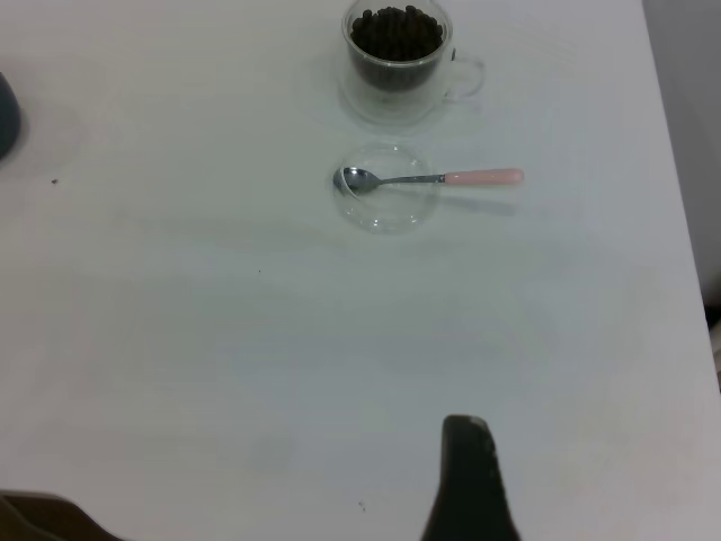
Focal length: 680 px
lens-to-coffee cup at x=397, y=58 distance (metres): 0.546
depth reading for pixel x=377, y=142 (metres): 0.576
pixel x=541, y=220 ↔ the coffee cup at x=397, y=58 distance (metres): 0.173
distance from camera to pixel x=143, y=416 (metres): 0.459
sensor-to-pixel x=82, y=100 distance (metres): 0.581
